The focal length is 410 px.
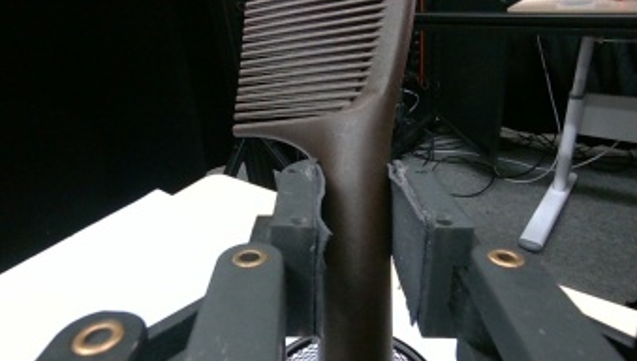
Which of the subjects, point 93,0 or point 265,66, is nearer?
point 265,66

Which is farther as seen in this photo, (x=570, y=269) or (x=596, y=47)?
(x=596, y=47)

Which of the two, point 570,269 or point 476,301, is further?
point 570,269

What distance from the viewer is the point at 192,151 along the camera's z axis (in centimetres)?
149.7

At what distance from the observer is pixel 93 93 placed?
1.141 metres

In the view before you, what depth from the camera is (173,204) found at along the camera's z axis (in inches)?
20.63

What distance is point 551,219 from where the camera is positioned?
1330mm

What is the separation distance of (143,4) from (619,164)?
1.827 metres

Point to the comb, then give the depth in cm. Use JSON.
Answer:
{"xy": [350, 134], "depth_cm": 8.7}

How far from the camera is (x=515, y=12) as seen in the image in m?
0.852

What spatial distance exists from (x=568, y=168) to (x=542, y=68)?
1.375 ft

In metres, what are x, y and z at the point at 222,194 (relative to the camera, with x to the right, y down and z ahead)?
(-0.130, 0.019, 0.557)

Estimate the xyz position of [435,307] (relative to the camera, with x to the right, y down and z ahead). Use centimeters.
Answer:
(2.2, 2.4, 7.7)

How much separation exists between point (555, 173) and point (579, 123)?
12.56 inches

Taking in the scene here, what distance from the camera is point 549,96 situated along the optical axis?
5.158ft

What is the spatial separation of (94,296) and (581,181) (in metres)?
1.673

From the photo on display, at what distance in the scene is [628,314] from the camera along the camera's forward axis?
0.330 meters

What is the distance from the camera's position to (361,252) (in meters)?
0.093
